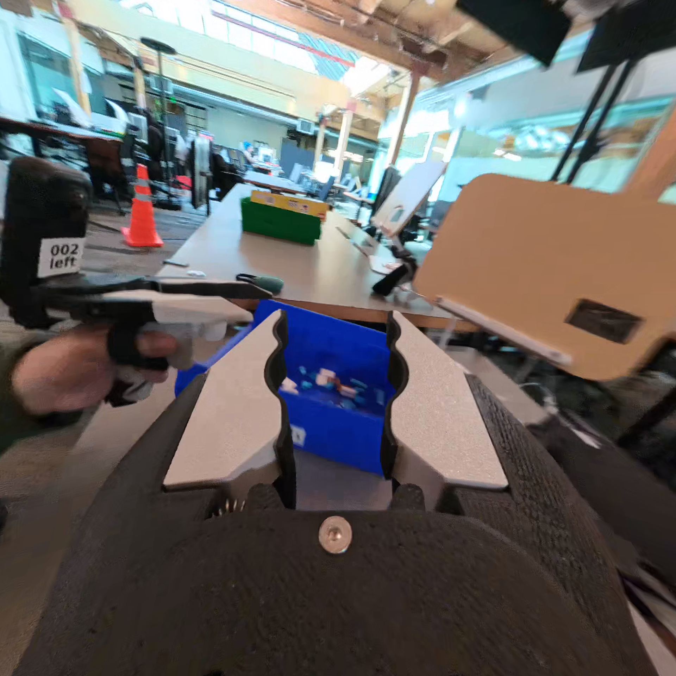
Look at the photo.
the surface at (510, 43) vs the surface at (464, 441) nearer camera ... the surface at (464, 441)
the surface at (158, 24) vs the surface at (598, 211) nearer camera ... the surface at (598, 211)
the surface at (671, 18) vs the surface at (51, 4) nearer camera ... the surface at (671, 18)
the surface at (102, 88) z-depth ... 4906 mm
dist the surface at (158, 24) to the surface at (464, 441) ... 7320 mm
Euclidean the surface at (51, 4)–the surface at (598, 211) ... 7735 mm
